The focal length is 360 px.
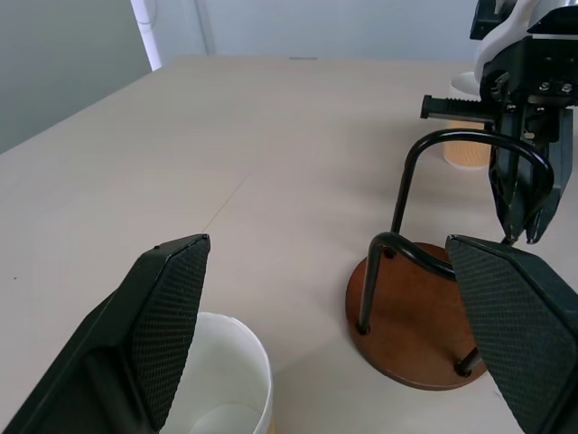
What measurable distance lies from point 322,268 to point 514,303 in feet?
0.738

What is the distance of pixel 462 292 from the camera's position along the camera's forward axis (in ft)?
0.315

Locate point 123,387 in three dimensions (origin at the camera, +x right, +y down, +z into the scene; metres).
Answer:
(-0.029, 0.029, 0.061)

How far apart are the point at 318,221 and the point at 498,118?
17.7 cm

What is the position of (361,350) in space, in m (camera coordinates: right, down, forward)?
(0.048, 0.088, 0.235)

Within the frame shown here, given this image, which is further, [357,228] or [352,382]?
[357,228]

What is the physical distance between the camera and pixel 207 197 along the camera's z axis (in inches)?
15.56

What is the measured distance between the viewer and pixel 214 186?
409mm

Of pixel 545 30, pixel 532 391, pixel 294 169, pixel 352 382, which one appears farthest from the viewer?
pixel 294 169

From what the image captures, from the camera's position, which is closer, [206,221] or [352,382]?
[352,382]

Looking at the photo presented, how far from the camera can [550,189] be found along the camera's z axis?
0.163 meters

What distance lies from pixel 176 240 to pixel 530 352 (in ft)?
0.269

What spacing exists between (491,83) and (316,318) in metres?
0.187

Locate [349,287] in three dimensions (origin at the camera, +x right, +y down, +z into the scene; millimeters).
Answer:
(46, 53, 273)

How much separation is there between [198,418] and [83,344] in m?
0.181

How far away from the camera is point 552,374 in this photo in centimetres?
6.3

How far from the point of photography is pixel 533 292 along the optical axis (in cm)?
6.7

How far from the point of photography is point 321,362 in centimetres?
23.6

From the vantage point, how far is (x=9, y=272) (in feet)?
1.111

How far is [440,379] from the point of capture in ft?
0.696

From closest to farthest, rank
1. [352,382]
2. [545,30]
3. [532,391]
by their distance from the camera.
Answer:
1. [532,391]
2. [545,30]
3. [352,382]

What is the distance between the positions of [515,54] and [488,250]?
145 millimetres
